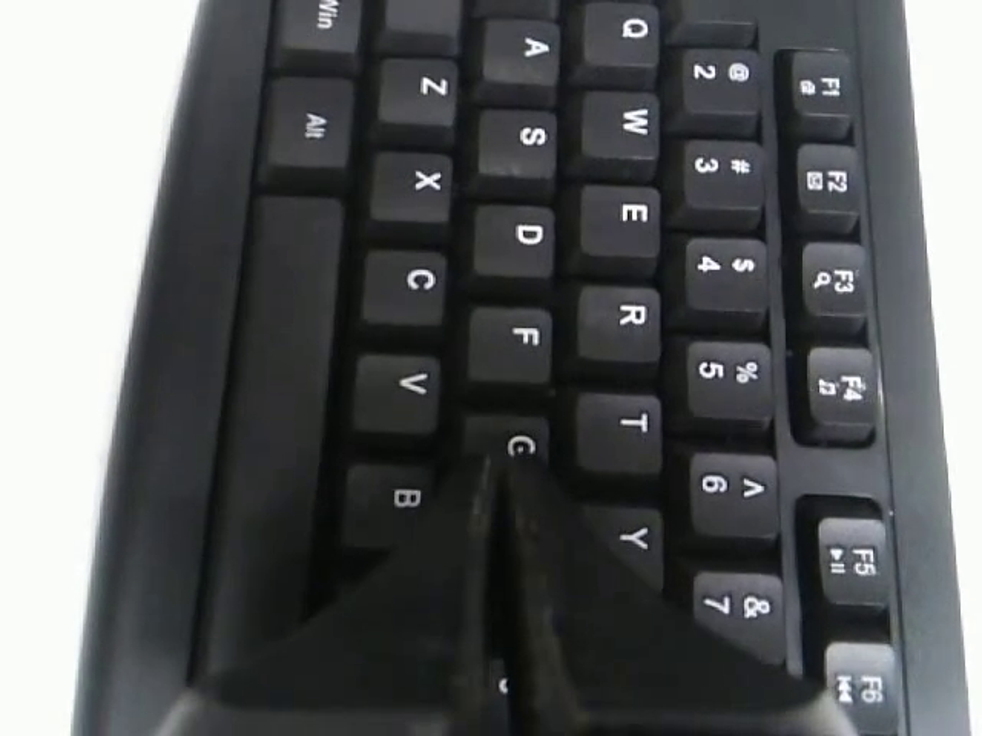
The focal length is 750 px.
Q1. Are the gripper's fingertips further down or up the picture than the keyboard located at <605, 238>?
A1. down

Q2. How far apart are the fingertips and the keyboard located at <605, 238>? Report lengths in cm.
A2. 5.7 cm

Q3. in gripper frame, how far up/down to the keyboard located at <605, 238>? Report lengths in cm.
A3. up by 4.3 cm

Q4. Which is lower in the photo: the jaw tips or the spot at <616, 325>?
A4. the jaw tips

